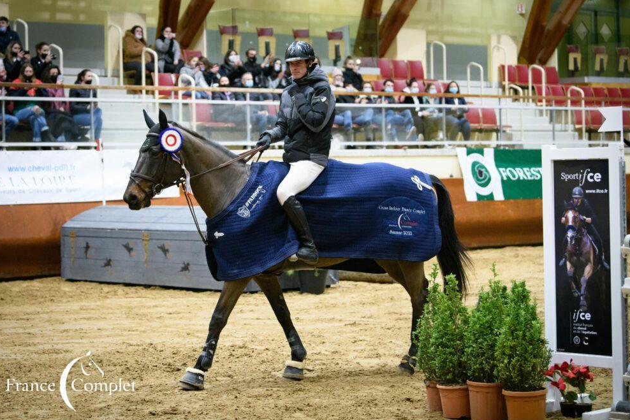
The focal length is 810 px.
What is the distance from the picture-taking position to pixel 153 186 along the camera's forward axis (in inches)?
234

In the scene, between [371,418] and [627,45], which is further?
[627,45]

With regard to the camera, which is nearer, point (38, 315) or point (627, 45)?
point (38, 315)

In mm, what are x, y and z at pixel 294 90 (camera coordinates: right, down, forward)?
(-157, -907, 6115)

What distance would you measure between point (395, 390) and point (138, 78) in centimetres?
1109

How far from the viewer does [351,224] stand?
20.3ft

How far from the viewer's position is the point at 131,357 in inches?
263

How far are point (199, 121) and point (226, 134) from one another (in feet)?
1.43

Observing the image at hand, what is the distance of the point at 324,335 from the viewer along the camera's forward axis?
7621 mm

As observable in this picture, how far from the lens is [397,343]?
23.7ft

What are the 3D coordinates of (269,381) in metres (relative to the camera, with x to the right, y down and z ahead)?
(-0.33, 1.26, 5.94)

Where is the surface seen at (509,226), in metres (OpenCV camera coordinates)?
(3.70, 0.32, 15.38)

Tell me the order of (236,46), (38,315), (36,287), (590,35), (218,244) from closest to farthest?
(218,244), (38,315), (36,287), (236,46), (590,35)

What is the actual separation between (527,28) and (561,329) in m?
18.8

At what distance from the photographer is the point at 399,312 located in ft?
29.1

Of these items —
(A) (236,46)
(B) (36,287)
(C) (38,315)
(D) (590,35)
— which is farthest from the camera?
(D) (590,35)

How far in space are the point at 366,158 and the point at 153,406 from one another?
881cm

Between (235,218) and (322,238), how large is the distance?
0.70m

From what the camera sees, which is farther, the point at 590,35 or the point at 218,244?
the point at 590,35

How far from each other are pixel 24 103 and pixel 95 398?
6.95 m

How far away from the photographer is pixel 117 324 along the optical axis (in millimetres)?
8342

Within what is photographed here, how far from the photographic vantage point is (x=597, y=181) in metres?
4.91

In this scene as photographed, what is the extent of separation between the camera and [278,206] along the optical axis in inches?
236
